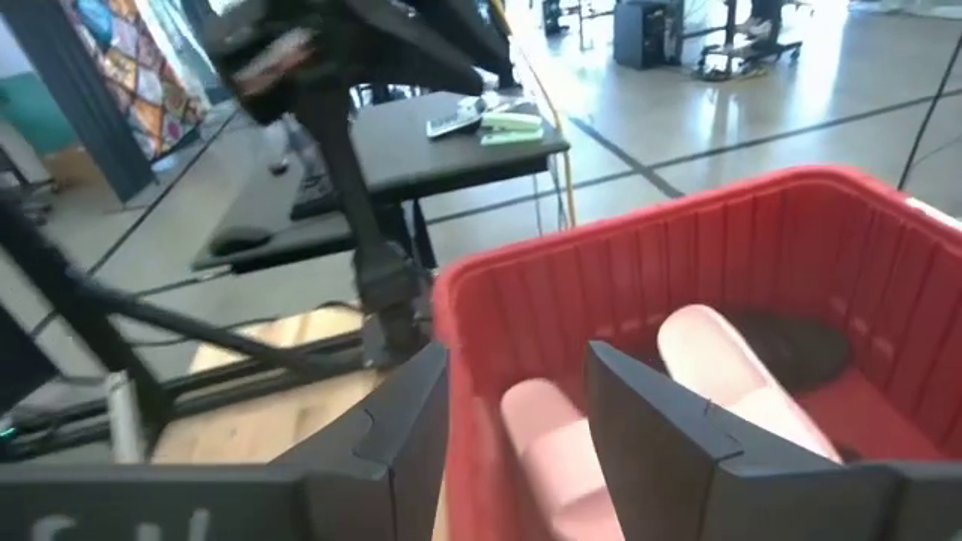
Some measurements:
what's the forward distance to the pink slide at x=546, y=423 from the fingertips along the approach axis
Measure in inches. 13.0in
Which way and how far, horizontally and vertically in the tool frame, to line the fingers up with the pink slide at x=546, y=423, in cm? Right by 6.2cm, down by 27.2cm
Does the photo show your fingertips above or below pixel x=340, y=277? Below
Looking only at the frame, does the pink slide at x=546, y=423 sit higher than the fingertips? No
